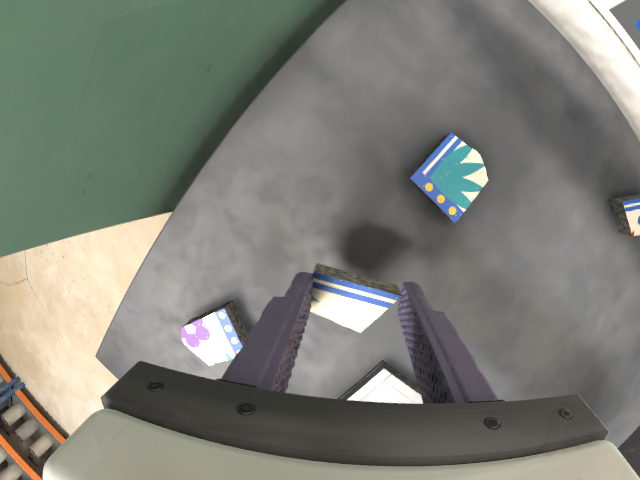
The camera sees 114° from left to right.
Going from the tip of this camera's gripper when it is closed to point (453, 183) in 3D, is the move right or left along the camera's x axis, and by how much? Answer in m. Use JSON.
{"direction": "right", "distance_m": 0.074}

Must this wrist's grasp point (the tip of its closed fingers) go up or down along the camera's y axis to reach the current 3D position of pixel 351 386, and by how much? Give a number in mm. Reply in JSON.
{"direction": "down", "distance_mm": 103}

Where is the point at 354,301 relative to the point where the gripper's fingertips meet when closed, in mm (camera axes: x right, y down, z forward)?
(-2, 4, -4)

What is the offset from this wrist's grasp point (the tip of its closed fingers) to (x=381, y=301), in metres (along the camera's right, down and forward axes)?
(0.015, 0.004, -0.005)

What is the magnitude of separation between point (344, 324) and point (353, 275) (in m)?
0.03

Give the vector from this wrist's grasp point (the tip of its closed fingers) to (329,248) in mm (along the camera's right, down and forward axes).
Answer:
(-16, -28, 54)

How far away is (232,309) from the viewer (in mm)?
267

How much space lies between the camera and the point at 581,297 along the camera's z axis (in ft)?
0.80

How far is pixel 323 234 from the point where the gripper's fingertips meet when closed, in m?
0.07

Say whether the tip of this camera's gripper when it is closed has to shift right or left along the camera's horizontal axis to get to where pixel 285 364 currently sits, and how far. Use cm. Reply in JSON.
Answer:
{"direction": "left", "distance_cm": 3.6}

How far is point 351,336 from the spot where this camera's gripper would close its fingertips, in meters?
0.08

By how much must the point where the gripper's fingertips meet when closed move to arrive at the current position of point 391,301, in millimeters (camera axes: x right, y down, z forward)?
(22, 4, -6)

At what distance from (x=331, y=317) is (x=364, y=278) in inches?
1.34

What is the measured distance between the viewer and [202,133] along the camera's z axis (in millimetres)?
244

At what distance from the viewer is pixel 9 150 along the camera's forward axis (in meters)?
0.09

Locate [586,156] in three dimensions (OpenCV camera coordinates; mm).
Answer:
(246, -77, 220)

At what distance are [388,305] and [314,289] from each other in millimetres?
48

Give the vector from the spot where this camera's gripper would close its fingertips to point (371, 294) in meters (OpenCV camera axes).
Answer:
(0.009, -0.001, -0.006)

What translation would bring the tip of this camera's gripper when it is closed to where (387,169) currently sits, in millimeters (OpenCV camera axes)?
(29, -90, 38)

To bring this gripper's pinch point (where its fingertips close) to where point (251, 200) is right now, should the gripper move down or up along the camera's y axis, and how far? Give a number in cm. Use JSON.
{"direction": "up", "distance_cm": 6.7}
